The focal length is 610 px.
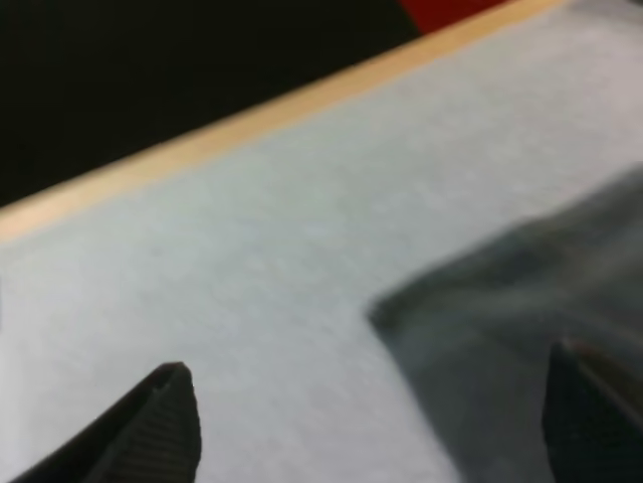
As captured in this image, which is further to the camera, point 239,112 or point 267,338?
point 239,112

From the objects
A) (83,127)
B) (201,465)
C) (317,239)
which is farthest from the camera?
(83,127)

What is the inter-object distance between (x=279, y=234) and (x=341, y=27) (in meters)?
0.372

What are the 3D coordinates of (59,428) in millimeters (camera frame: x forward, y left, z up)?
(504, 225, -144)

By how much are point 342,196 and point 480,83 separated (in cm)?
20.7

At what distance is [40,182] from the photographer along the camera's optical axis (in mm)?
800

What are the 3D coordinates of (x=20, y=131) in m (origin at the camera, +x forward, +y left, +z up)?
(0.768, 0.391, 0.150)

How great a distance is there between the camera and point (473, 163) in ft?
1.956

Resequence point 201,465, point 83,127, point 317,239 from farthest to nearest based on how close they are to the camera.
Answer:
point 83,127 → point 317,239 → point 201,465

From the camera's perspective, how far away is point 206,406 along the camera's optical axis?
49.2 cm

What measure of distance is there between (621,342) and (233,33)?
1.914 ft

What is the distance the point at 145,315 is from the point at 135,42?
374mm

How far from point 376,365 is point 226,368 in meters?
0.125

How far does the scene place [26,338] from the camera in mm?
569

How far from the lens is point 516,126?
61.5 centimetres

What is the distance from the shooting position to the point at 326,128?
672 millimetres

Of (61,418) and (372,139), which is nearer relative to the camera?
(61,418)

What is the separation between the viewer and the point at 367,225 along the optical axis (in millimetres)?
575

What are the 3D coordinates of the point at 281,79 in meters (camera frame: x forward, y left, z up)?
(0.838, 0.072, 0.235)

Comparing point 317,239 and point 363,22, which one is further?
point 363,22

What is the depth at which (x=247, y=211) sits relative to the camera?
618 mm

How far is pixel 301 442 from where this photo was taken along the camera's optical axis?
45.9 cm

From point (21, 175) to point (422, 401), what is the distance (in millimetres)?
610
